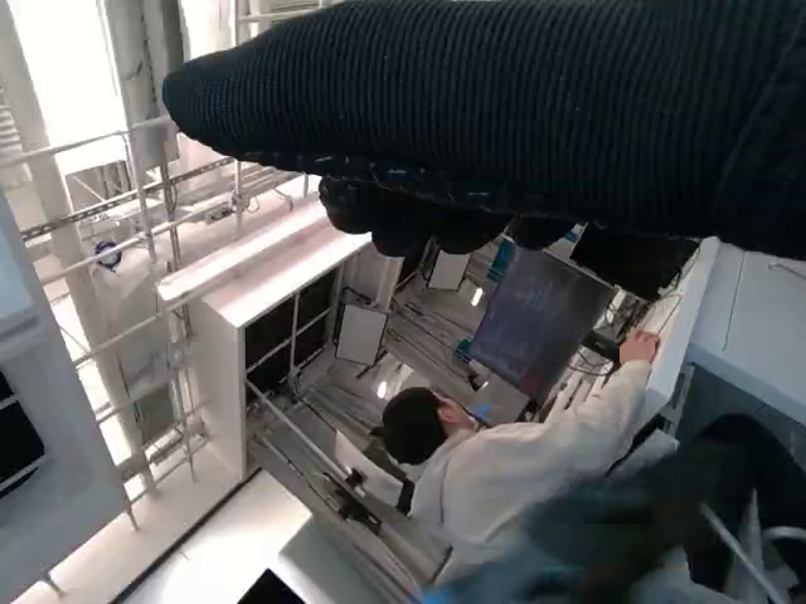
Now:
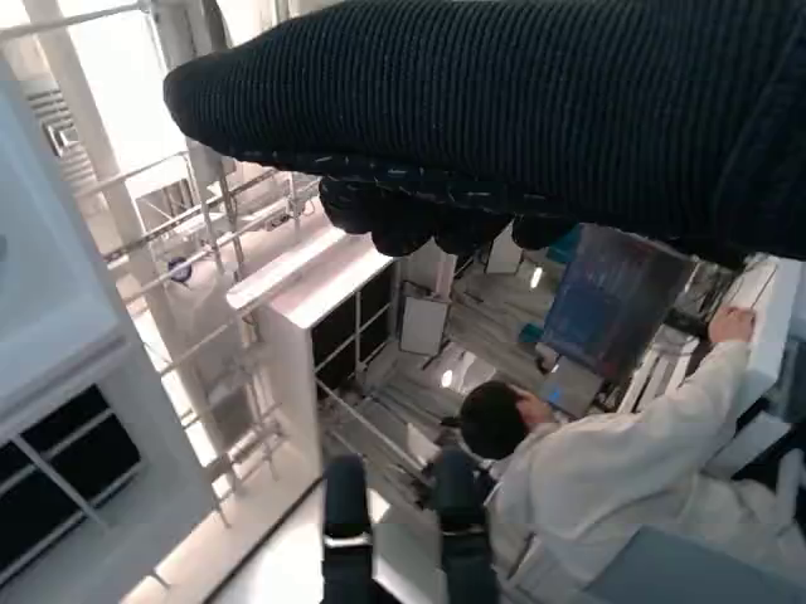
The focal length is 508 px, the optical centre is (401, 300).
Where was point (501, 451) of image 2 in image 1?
[419, 456]
